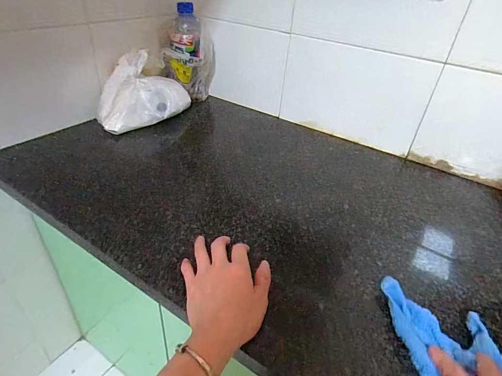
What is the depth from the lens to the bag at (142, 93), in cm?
75.6
